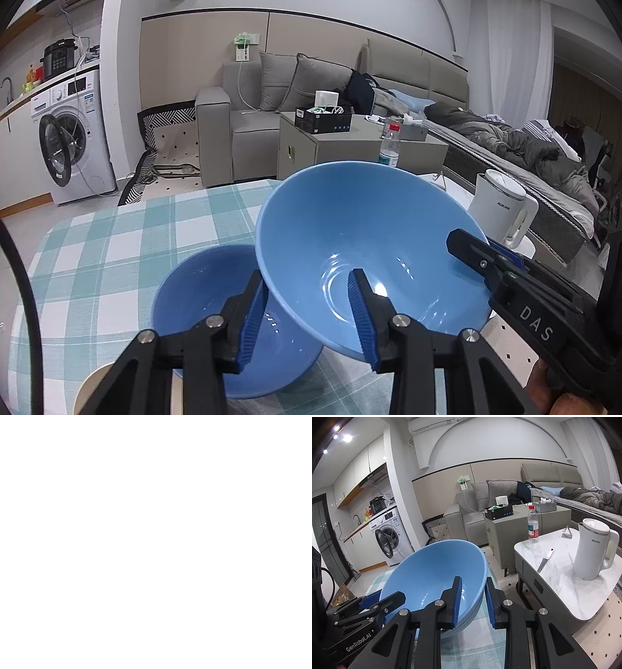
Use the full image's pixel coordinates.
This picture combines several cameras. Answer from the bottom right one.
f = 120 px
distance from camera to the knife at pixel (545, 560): 19.5 in
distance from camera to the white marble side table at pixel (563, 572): 15.9 in
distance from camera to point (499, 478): 68.8 in
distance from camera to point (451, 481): 67.2 in
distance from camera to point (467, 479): 67.1 in
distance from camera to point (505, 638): 8.0 in
